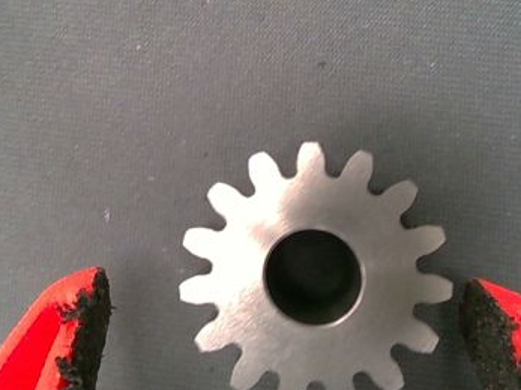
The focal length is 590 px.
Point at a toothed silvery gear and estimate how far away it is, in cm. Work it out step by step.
Position in the image: (323, 342)
Opposite edges: (191, 278), (443, 278)
Apparent span = 443 - 191 = 252 px
Real span ~ 4.5 cm
Depth = focal length * real span / apparent span = 590 * 4.5 / 252 = 10.5 cm
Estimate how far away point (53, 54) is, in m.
0.12
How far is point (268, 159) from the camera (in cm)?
10.9
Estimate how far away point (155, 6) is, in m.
0.12
